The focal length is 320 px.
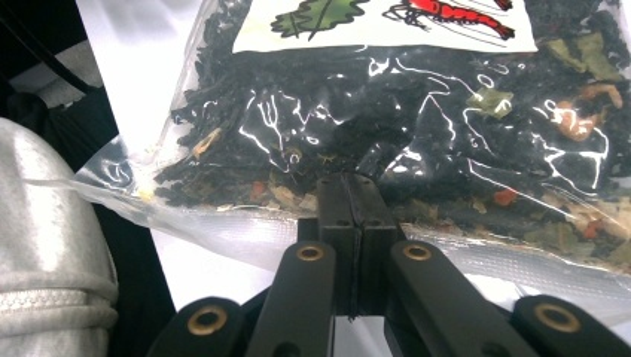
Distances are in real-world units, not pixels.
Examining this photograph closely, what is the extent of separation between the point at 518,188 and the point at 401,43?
8.3 cm

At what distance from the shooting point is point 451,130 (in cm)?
10.9

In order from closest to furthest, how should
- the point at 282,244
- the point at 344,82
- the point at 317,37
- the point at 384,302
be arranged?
the point at 384,302 → the point at 282,244 → the point at 344,82 → the point at 317,37

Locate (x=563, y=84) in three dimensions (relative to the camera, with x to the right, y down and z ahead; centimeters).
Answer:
(8.7, -3.3, 11.3)

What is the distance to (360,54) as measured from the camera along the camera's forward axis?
0.14 metres

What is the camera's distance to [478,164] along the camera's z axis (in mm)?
100

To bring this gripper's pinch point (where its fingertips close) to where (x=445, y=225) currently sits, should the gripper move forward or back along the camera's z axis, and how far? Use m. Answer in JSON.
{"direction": "back", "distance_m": 0.018}

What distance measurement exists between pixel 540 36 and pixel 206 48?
0.510ft

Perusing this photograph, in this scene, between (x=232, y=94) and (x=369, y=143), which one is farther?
(x=232, y=94)

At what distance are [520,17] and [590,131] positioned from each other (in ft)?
0.24

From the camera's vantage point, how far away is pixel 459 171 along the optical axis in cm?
9.9

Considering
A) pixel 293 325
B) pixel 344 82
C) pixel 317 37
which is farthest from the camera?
pixel 317 37

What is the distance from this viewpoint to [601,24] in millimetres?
131

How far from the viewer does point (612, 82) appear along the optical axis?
109 mm

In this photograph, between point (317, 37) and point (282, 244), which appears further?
point (317, 37)

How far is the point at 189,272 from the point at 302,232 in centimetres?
8.5

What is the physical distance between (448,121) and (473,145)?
12mm

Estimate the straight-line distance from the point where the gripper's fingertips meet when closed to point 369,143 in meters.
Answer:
0.02

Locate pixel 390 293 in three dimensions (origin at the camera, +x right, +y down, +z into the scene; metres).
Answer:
(0.017, 0.026, 0.072)

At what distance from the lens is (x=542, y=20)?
14.0 cm

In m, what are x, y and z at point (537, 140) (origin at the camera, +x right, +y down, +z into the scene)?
(0.070, -0.012, 0.101)

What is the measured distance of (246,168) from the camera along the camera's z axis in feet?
0.38

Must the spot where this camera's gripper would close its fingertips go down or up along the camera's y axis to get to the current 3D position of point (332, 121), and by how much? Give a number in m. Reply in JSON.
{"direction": "up", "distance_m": 0.028}

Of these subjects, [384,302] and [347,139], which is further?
[347,139]

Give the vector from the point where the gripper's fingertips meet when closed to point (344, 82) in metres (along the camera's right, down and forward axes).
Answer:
(0.003, -0.046, 0.022)

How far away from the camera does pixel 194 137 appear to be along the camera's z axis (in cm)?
13.6
